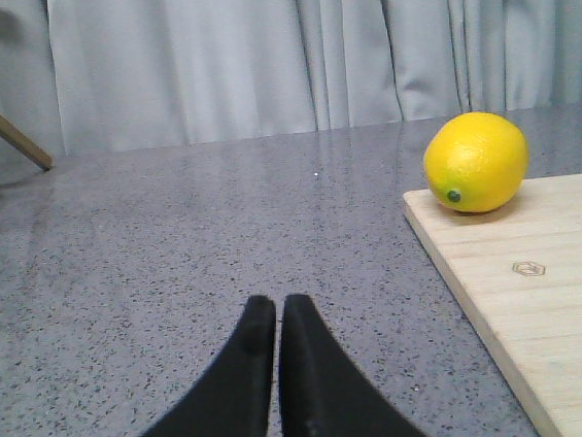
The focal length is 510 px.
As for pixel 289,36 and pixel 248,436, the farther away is pixel 289,36.
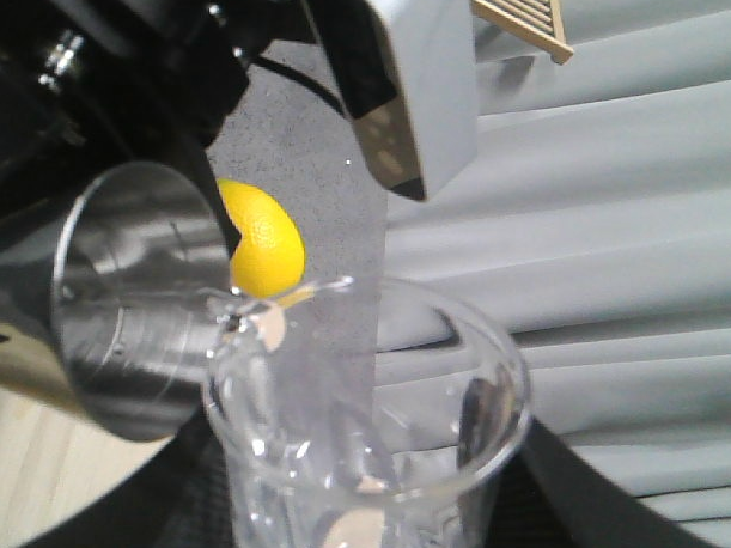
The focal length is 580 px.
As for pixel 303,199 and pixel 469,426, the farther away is pixel 303,199.
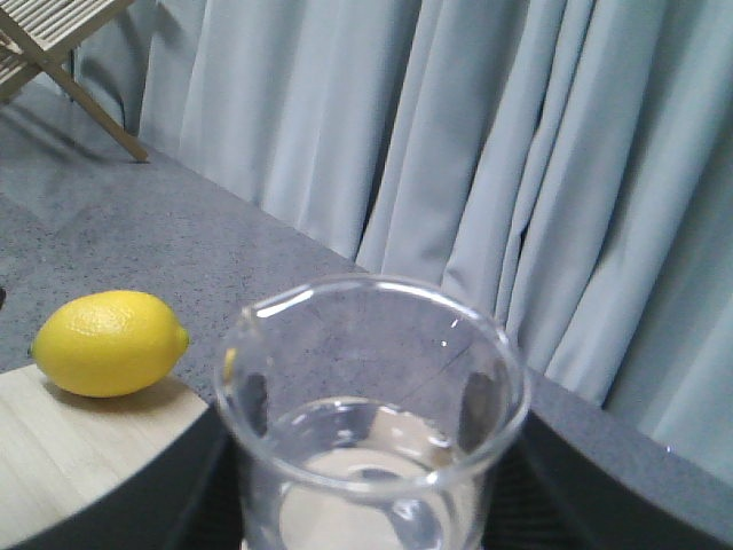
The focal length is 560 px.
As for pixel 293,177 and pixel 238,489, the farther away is pixel 293,177.
